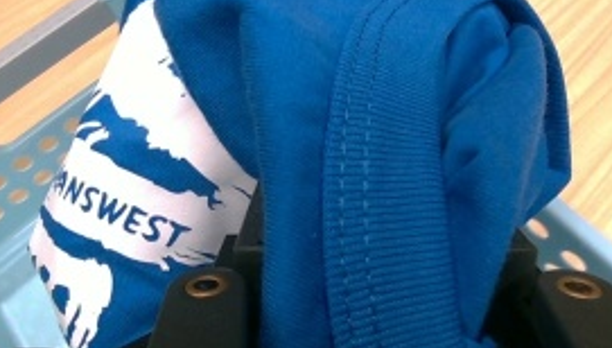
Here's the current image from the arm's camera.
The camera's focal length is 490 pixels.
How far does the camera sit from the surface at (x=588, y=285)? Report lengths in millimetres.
The camera is 72 mm from the surface at (x=588, y=285).

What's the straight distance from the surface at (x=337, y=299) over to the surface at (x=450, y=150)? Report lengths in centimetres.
The distance is about 3.1 cm.

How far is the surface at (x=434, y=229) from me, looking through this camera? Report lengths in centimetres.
7.1 cm, roughly.

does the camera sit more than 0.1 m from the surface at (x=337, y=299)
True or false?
False.

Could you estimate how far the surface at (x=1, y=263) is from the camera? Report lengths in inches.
Its depth is about 10.3 in.

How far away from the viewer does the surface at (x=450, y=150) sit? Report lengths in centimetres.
7.9 cm, roughly.

